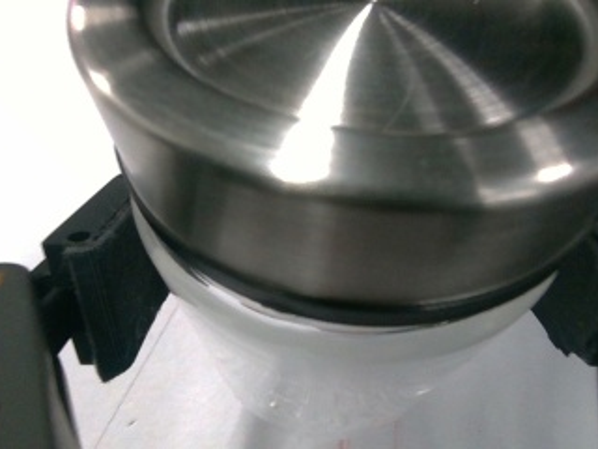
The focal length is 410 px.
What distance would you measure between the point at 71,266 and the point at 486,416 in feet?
0.591

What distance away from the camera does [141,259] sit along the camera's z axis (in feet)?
0.281

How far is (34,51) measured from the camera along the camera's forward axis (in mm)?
300

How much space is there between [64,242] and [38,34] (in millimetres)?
320

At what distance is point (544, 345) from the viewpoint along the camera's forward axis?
0.645ft

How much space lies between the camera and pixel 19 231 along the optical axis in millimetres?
216

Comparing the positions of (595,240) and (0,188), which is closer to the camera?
(595,240)

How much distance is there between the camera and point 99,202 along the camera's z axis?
0.277 feet

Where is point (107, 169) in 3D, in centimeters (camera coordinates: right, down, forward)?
(-11.3, -3.3, 24.2)

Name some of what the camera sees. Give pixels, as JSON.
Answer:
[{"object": "container", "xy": [354, 373]}, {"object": "lid", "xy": [382, 141]}]

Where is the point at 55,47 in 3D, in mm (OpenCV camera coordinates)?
(-180, -131, 303)

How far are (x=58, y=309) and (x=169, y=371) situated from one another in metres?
0.120

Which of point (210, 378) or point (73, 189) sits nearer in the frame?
point (210, 378)

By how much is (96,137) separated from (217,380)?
0.171 meters

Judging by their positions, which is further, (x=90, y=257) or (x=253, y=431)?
(x=253, y=431)

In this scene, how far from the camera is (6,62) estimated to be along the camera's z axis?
290mm

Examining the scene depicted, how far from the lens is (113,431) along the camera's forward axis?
0.547 ft

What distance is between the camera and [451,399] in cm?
18.0
